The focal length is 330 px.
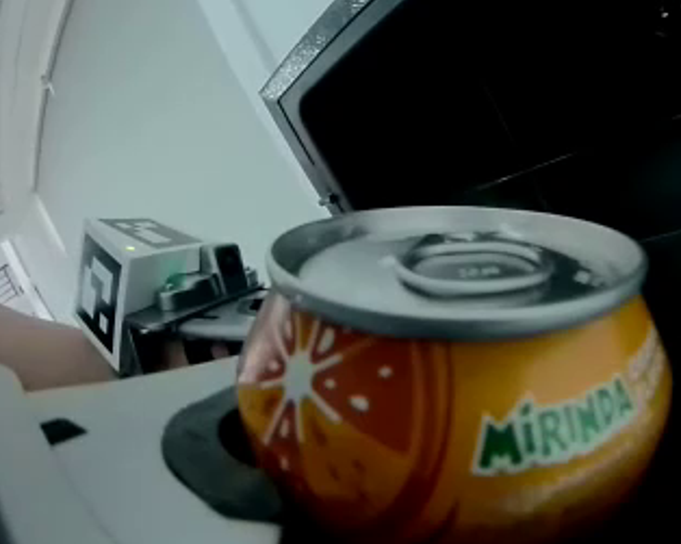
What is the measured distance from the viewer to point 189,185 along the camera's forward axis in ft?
3.121

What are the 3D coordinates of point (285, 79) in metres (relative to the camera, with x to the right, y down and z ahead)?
(-0.050, -0.140, 0.229)

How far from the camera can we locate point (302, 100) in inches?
9.15

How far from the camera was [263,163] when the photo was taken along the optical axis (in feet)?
2.519

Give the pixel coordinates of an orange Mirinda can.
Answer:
(458, 384)

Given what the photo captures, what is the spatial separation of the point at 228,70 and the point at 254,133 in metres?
0.157

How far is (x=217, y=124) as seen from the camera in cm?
78.1

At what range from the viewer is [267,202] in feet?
2.724

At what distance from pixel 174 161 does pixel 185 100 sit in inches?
7.39

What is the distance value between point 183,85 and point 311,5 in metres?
0.461

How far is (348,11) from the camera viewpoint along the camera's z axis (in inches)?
6.23

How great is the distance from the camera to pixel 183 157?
907 millimetres

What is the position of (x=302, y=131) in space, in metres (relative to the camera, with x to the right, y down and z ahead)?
(-0.034, -0.108, 0.251)

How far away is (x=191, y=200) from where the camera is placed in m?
0.979
